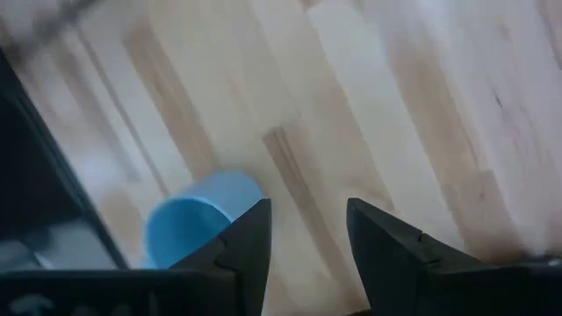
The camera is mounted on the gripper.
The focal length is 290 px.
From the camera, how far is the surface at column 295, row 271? around 30.9 cm
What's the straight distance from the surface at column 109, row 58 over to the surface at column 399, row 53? around 28.6 cm
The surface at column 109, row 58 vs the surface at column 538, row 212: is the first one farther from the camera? yep
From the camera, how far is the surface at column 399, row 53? around 24.0 cm
